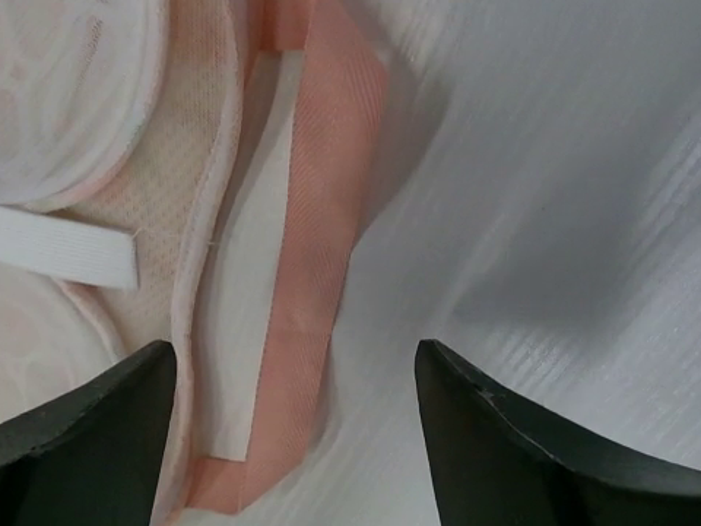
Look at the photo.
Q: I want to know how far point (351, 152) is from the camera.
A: Roughly 0.139 metres
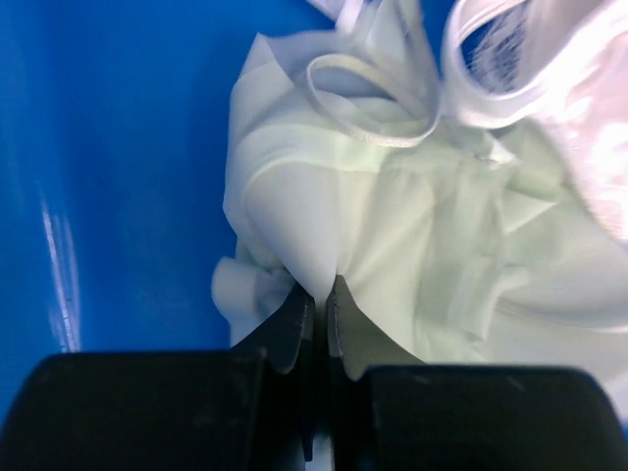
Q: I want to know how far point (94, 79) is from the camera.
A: Roughly 0.155 metres
